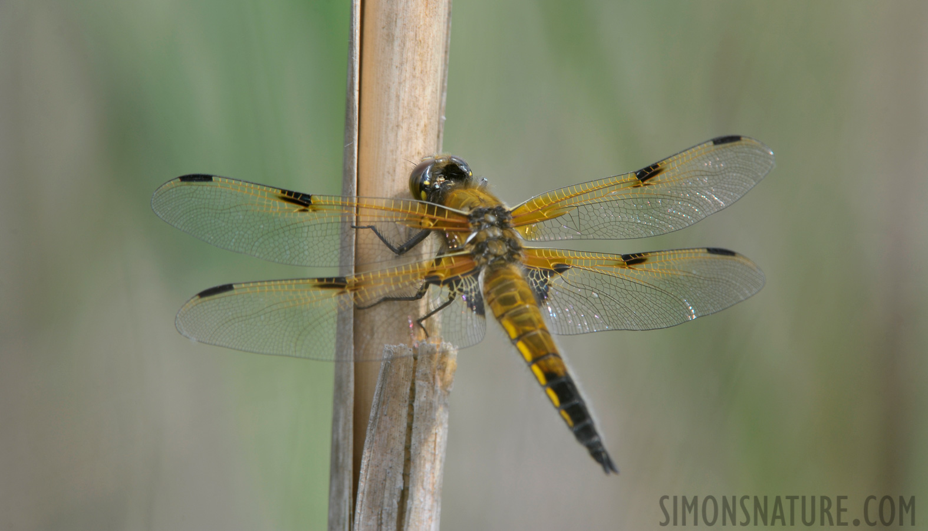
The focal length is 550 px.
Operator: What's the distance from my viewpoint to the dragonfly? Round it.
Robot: It's about 6 cm away.
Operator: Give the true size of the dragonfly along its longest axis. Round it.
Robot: That's around 7 cm.
